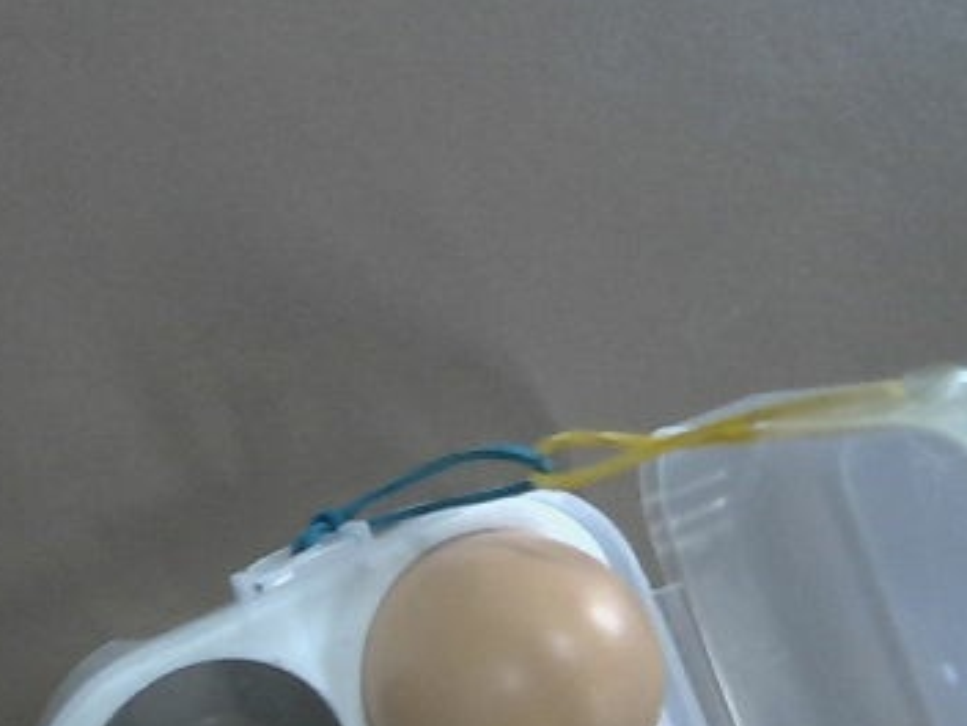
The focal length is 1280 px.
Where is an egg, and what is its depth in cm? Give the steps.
Pixel: (515, 661)
Endpoints: (365, 642), (658, 707)
Size in pixels = √((658 − 365)² + (707 − 642)²) = 300 px
Physical size ≈ 4.3 cm
Depth = focal length × physical size / size in pixels = 1280 × 4.3 / 300 = 18.3 cm
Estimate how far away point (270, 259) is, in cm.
22.3
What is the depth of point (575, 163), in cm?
24.5
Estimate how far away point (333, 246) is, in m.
0.227
